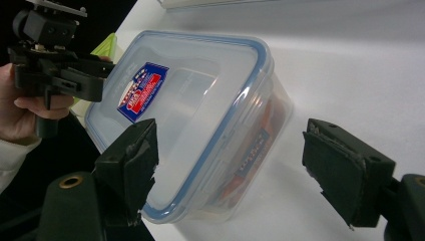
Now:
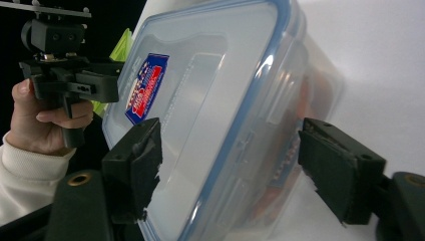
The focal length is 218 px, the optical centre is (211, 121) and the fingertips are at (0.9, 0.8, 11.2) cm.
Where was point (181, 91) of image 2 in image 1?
[179, 97]
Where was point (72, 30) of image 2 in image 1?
[67, 26]
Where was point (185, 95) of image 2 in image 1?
[182, 101]
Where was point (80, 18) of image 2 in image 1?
[75, 16]
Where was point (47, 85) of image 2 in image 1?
[29, 76]
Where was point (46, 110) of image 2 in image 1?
[25, 97]
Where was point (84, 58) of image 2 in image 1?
[73, 53]
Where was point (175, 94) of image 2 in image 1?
[173, 100]
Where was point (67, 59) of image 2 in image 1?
[57, 52]
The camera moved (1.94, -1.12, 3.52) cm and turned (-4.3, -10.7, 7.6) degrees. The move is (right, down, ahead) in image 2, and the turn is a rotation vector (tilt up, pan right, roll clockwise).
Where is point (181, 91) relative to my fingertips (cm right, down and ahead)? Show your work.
Match in image 1: (179, 97)
Lens distortion: small
Corrected for the turn = (179, 97) rotated by (4.3, 10.7, -7.6) degrees = (216, 82)
Parallax in x = 216 − 181 = 35 px
Pixels from centre = 216 − 211 = 5 px
Depth = (focal length × move right − pixels from centre × move ahead) / parallax = (218 × 1.94 − 5 × 3.52) / 35 = (422.92 − 17.6) / 35 = 405.32 / 35 = 11.6 cm
Right of the camera = (x − centre x) × depth / focal length = (181 − 211) × 11.6 / 218 = -1.6 cm
Down from the camera = (y − centre y) × depth / focal length = (91 − 121) × 11.6 / 218 = -1.6 cm
Offset = (right, down, depth) − fingertips = (-1.6, -1.6, 11.6) − (0.9, 0.8, 11.2) = (-2.5, -2.4, 0.4) cm
If I closed now, would that point be between the fingertips? no
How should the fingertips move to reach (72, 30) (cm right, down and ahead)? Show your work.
Match in image 1: (67, 26)
Lens distortion: small
Corrected for the turn = (67, 26) rotated by (4.3, 10.7, -7.6) degrees = (105, 33)
Parallax in x = 105 − 72 = 33 px
Pixels from centre = 105 − 211 = -106 px
Depth = (focal length × move right − pixels from centre × move ahead) / parallax = (218 × 1.94 − (-106) × 3.52) / 33 = (422.92 − (-373.12)) / 33 = 796.04 / 33 = 24.1 cm
Right of the camera = (x − centre x) × depth / focal length = (72 − 211) × 24.1 / 218 = -15.4 cm
Down from the camera = (y − centre y) × depth / focal length = (30 − 121) × 24.1 / 218 = -10.1 cm
Offset = (right, down, depth) − fingertips = (-15.4, -10.1, 24.1) − (0.9, 0.8, 11.2) = (-16.3, -10.9, 12.9) cm
If I closed now, would that point be between the fingertips? no
